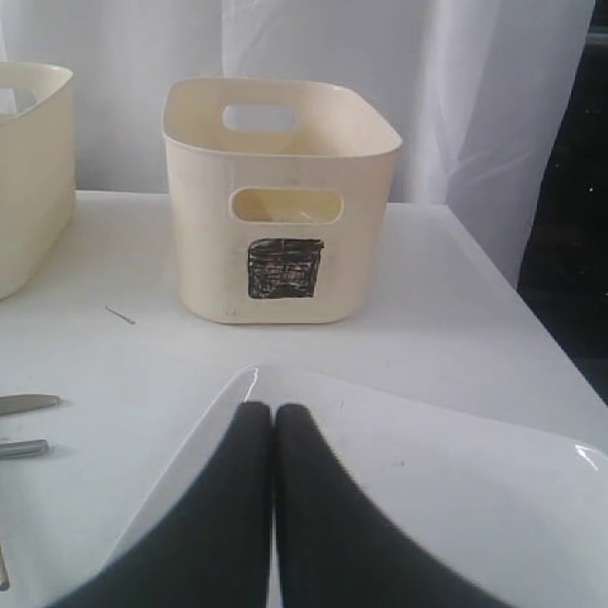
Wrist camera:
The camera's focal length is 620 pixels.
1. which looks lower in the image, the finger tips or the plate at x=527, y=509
In the image, the plate at x=527, y=509 appears lower than the finger tips.
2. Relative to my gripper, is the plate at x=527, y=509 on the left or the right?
From what I can see, right.
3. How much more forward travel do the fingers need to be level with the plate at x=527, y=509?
About 16.2 centimetres along the axis.
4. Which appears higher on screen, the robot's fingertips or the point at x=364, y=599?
In the camera image, the robot's fingertips appear higher than the point at x=364, y=599.
